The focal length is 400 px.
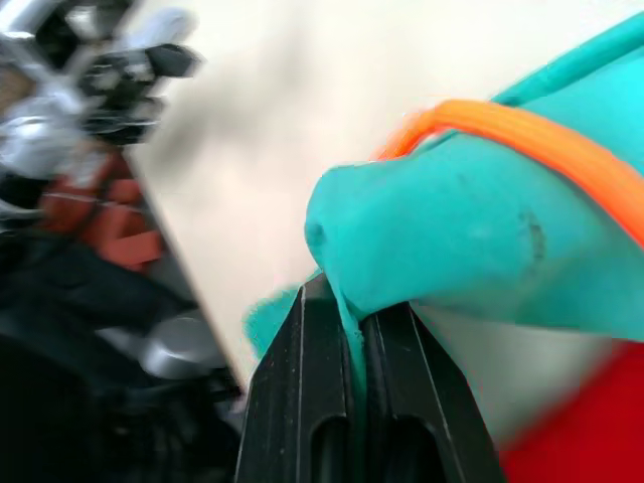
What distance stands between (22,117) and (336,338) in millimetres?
366

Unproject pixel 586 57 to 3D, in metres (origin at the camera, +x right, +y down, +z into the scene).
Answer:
(0.049, -0.034, 0.073)

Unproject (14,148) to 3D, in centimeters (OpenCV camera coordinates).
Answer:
(-25.9, -7.6, 32.8)

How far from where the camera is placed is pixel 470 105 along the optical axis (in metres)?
0.066

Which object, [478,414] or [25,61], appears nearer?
[478,414]

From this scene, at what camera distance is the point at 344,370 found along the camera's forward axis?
0.060m

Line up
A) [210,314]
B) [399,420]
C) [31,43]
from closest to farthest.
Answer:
1. [399,420]
2. [31,43]
3. [210,314]

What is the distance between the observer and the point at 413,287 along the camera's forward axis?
6.5cm

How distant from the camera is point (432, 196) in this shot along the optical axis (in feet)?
0.206

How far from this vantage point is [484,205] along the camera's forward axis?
60 millimetres

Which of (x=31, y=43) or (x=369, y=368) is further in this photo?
(x=31, y=43)

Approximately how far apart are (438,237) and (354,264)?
0.014 metres

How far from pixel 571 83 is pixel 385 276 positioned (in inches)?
1.96

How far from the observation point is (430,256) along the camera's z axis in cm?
6.2

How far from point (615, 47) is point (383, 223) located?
54 millimetres

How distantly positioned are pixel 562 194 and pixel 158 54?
0.975ft

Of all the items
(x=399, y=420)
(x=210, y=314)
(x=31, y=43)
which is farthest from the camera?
(x=210, y=314)

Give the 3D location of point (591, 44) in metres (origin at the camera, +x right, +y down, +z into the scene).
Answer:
(0.051, -0.037, 0.074)

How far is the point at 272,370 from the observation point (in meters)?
0.062

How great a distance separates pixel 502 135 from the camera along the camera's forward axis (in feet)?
0.200

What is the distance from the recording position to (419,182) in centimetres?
6.4

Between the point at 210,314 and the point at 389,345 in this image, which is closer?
the point at 389,345
